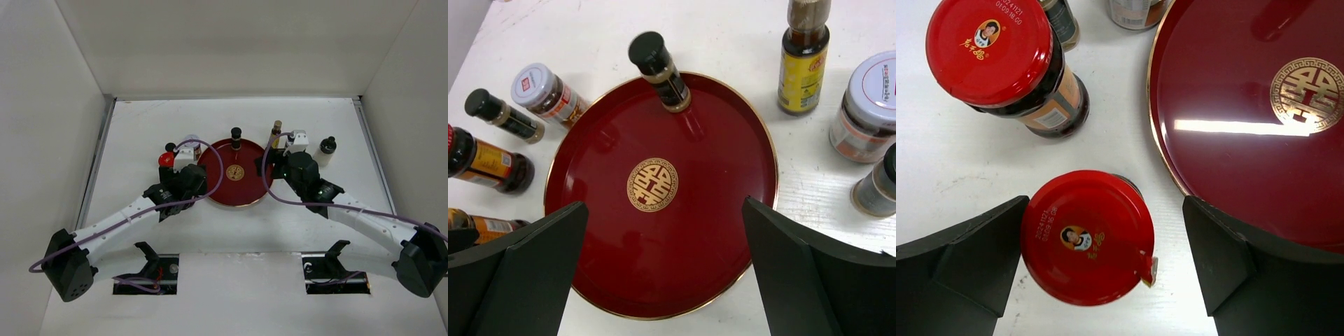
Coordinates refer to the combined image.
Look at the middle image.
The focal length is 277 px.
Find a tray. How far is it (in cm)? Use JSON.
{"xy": [728, 210], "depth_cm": 30.7}
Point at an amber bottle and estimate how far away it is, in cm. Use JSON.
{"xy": [805, 56], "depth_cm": 22.7}
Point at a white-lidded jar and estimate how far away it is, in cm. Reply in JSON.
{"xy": [868, 105], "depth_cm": 20.4}
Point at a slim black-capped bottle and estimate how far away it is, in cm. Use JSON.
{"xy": [500, 115], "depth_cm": 38.4}
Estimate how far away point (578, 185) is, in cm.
38.9
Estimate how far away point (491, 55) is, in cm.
58.3
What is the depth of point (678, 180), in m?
0.339
